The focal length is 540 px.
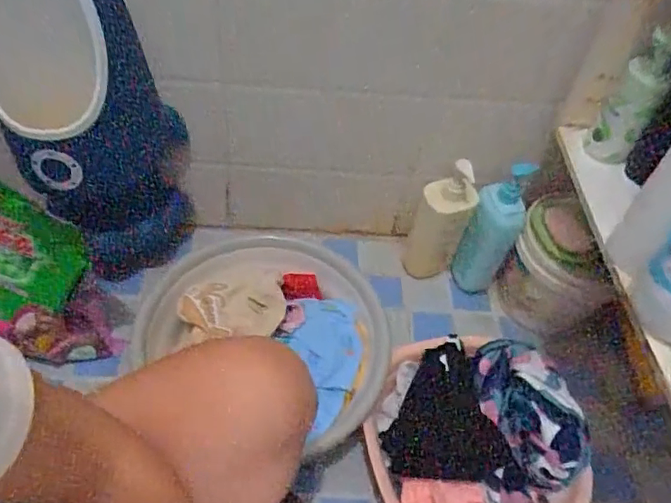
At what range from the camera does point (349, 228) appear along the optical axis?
3.458ft

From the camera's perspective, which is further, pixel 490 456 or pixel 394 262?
pixel 394 262

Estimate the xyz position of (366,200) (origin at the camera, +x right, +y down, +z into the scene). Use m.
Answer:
(0.057, -0.094, 0.994)

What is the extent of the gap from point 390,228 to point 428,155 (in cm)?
19.0

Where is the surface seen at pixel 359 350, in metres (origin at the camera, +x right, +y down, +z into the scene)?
(0.036, 0.147, 0.803)

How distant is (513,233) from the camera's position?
36.08 inches

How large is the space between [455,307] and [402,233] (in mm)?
168

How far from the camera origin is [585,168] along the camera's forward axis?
29.82 inches

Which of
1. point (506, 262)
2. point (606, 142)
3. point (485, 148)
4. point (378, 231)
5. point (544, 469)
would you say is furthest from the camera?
point (378, 231)

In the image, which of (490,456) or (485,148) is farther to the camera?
(485,148)

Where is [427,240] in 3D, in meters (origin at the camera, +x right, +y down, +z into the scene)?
(0.169, -0.021, 1.008)

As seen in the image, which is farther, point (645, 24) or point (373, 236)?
point (373, 236)

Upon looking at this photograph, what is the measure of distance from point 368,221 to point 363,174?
12.1 cm

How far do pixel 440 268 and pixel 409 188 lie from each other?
0.550ft

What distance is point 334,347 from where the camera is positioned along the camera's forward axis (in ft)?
2.634

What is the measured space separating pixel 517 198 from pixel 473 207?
6.9 centimetres

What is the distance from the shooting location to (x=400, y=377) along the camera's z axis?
0.791 meters

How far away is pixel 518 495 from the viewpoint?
0.671 meters

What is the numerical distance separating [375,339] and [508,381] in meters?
0.197

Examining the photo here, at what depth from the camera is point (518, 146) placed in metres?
0.824

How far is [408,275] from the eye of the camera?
1048 mm

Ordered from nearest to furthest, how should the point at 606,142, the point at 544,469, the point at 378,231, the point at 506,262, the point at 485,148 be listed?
the point at 544,469 → the point at 606,142 → the point at 485,148 → the point at 506,262 → the point at 378,231

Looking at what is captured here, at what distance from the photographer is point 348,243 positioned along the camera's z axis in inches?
41.79
